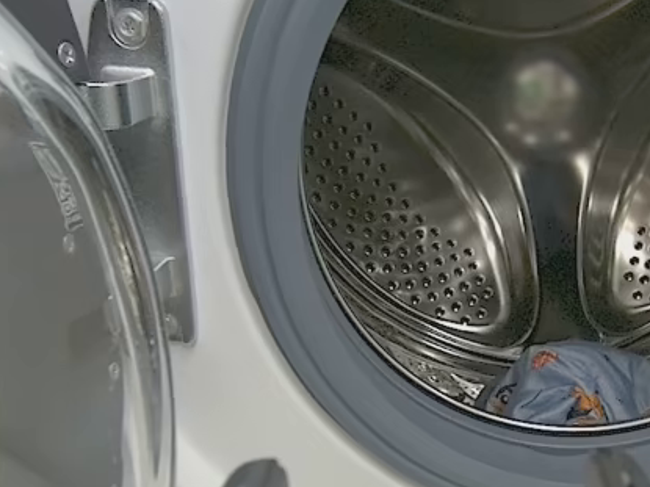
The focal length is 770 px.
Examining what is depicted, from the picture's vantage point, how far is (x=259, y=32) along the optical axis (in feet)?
0.983

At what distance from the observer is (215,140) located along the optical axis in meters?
0.317

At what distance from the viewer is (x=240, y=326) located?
1.129 ft

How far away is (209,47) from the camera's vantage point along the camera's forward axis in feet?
1.003

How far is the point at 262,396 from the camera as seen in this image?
0.355 meters

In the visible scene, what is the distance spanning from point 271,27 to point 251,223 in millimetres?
77

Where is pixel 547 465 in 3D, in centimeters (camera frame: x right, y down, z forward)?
(10.9, 11.1, 36.6)

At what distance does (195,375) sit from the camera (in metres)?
0.353

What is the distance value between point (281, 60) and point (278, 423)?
16.1 cm

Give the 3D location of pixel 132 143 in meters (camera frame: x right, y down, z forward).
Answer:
(-0.072, -0.037, 0.314)

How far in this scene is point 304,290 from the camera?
342mm

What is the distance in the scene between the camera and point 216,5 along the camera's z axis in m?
0.301

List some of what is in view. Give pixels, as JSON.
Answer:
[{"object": "steel drum", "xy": [586, 155]}]
